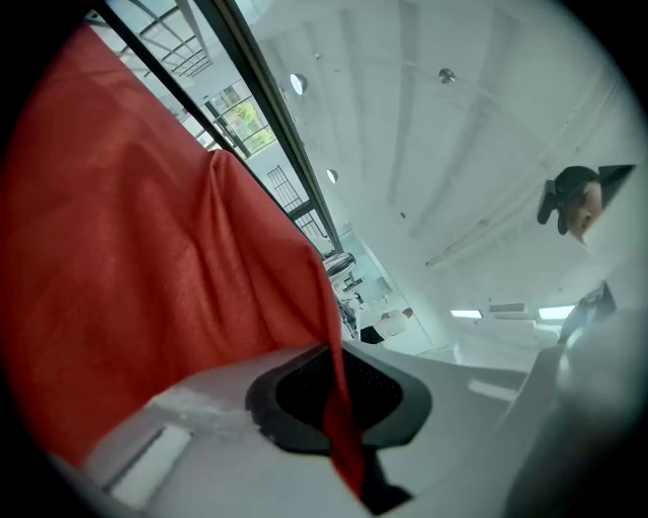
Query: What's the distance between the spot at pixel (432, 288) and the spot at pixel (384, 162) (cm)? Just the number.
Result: 432
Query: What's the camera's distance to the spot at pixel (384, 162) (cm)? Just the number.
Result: 384
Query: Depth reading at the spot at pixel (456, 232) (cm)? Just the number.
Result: 300
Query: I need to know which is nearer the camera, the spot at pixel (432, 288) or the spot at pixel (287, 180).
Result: spot at pixel (432, 288)
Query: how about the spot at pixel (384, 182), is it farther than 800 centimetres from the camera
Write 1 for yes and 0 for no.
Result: 0
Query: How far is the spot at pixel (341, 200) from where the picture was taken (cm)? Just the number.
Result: 585
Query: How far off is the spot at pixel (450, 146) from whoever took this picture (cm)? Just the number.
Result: 190
